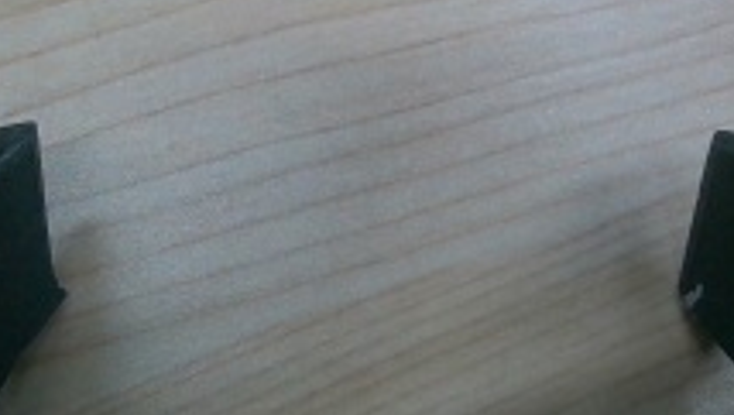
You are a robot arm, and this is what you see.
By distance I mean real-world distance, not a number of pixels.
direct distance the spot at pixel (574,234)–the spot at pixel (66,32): 8cm
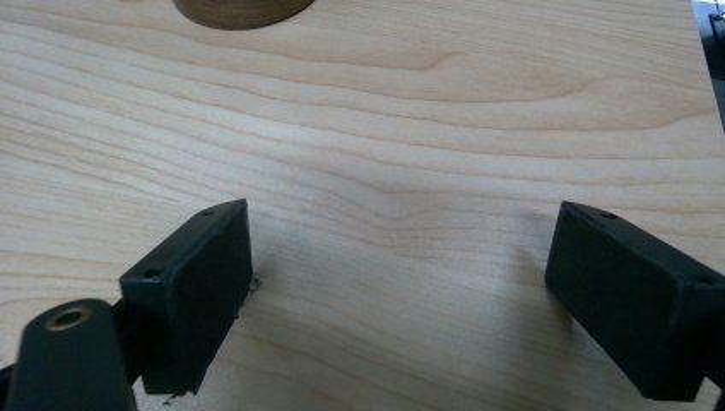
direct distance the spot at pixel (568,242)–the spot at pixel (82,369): 9cm
